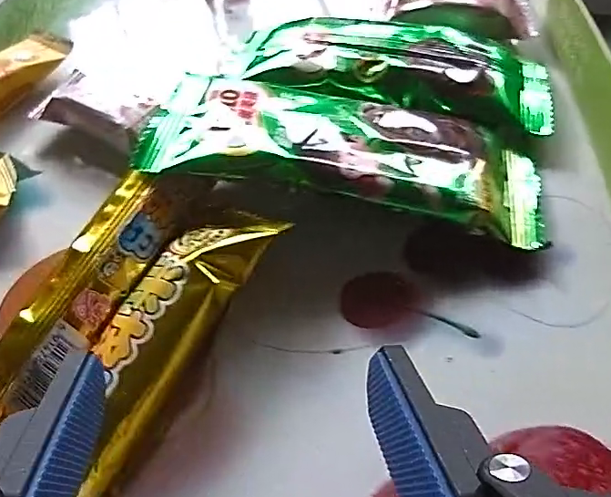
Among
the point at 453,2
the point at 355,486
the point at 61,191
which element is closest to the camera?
the point at 355,486

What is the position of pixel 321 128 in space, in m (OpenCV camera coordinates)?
(0.006, -0.038, 0.175)

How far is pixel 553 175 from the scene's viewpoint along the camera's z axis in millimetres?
182

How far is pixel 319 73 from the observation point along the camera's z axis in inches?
7.97

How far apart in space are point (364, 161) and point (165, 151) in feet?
0.20

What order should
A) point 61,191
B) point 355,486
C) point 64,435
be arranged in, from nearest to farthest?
point 64,435, point 355,486, point 61,191

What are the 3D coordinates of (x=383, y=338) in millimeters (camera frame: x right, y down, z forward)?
(22, 25, 156)

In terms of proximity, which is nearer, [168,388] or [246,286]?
[168,388]

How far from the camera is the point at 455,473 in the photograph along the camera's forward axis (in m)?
0.08

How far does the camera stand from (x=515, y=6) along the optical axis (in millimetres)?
220

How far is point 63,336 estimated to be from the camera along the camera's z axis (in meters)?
0.14

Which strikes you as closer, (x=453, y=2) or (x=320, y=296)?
(x=320, y=296)

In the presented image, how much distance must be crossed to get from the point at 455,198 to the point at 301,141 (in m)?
0.05

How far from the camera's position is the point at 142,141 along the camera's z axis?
0.569 ft

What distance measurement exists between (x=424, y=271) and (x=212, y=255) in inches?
2.49

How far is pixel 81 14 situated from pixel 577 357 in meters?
0.29

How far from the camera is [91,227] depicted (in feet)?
0.51

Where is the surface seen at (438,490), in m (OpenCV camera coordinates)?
(0.021, 0.037, 0.079)

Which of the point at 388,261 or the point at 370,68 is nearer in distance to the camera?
the point at 388,261

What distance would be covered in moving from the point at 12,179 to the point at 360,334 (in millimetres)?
138

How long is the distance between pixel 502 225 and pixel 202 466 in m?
0.11

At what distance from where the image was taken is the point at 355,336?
0.516 feet

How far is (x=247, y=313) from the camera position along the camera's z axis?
164 mm
